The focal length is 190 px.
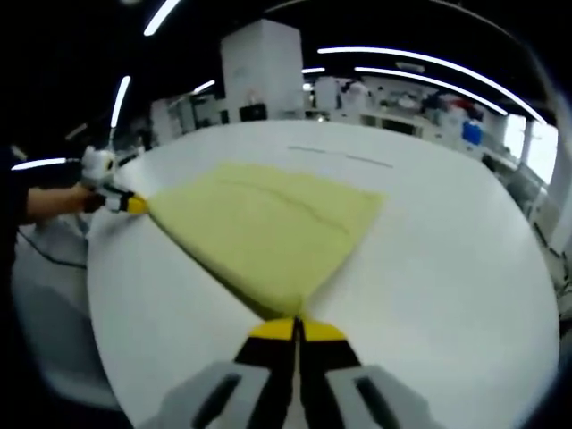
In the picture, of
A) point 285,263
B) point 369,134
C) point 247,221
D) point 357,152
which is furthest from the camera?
point 369,134

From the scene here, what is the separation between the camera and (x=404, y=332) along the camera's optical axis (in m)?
0.107

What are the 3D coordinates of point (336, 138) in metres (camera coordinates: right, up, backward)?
(0.150, 0.316, -0.582)

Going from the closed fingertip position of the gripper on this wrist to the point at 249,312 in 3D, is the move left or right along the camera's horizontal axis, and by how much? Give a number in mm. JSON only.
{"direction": "left", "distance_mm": 45}

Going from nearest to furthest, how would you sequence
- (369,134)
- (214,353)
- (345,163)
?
(214,353) → (345,163) → (369,134)

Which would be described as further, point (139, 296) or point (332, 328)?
point (139, 296)

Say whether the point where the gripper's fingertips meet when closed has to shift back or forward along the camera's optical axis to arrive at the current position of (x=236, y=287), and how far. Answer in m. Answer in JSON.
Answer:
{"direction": "forward", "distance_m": 0.027}

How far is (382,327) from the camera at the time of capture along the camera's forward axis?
0.376 feet

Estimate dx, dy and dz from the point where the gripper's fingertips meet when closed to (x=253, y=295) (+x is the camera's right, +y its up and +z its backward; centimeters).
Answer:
(-4.3, 0.2, -1.5)

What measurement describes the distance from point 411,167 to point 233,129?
3.413 feet

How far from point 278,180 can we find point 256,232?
136 mm

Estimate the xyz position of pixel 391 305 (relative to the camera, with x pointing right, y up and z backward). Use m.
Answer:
(0.080, -0.061, -0.128)

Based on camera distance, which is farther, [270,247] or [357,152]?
[357,152]

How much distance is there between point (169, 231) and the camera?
22.4 centimetres

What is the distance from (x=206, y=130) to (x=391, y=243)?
1.560m

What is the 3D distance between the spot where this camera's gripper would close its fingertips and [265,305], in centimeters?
3.2

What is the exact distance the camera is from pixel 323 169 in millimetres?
350

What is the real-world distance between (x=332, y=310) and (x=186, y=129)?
6.329 meters

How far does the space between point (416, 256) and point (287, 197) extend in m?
0.182

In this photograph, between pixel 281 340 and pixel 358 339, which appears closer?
pixel 281 340

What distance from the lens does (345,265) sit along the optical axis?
6.45 inches

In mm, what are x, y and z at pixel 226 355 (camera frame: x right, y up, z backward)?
(-47, -90, -106)

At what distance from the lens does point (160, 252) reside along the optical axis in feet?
0.635

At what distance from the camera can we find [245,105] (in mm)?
2473

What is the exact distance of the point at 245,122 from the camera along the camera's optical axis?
1.273m

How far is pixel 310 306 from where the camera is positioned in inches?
5.20

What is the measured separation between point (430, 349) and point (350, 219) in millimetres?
164
